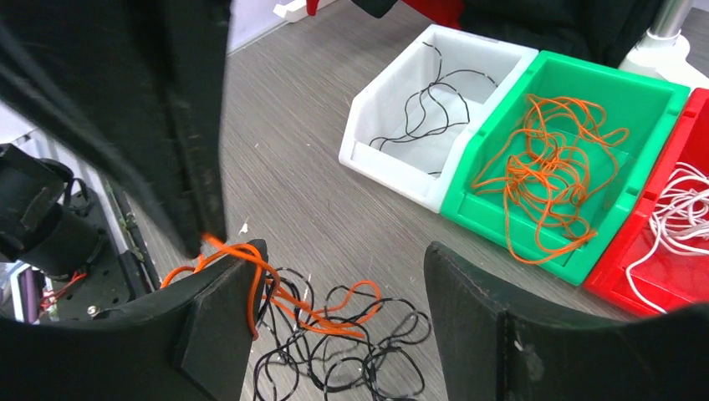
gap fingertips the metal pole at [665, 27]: 16.4in.
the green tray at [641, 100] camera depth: 12.0in.
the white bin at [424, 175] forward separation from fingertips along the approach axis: 5.9in.
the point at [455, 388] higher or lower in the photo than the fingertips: Lower.
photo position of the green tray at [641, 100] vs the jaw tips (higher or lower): Higher.
